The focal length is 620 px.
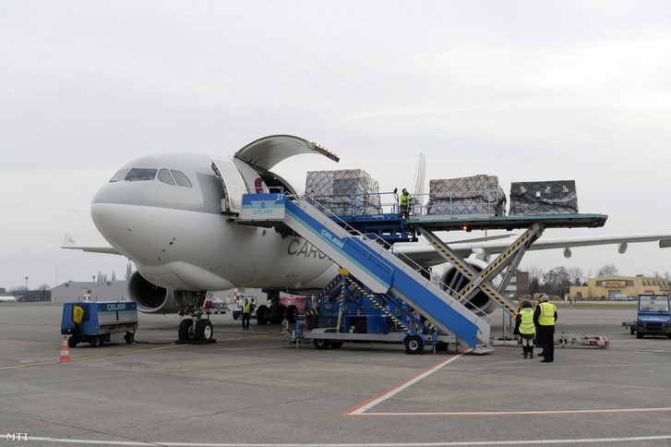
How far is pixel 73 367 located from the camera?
469 inches

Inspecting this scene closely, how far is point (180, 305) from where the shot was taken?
1636 centimetres

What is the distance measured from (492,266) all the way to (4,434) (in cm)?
1303

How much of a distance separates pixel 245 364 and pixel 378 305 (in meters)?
3.75

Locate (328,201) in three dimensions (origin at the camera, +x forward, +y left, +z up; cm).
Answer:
(1811, 22, 63)

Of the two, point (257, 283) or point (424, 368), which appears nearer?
point (424, 368)

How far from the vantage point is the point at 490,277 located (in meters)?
17.2

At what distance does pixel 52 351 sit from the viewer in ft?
50.1

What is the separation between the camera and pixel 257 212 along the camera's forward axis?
14773 mm

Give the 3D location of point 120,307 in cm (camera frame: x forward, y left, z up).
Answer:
(1728, 598, -232)

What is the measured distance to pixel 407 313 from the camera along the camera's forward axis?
14273mm

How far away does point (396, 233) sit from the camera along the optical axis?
17734 millimetres

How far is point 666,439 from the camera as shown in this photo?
19.0 ft

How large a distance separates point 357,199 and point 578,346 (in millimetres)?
7011

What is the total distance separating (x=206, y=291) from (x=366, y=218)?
15.8 feet

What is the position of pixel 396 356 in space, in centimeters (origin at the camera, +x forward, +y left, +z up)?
(1351, -132, -290)

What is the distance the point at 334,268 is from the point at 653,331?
10383 mm

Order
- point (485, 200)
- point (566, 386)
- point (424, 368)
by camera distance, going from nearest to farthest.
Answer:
1. point (566, 386)
2. point (424, 368)
3. point (485, 200)

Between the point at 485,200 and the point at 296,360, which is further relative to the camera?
the point at 485,200

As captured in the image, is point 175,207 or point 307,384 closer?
point 307,384

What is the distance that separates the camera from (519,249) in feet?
55.6

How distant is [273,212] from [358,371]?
510 cm

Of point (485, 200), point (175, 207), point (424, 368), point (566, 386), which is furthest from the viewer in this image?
point (485, 200)
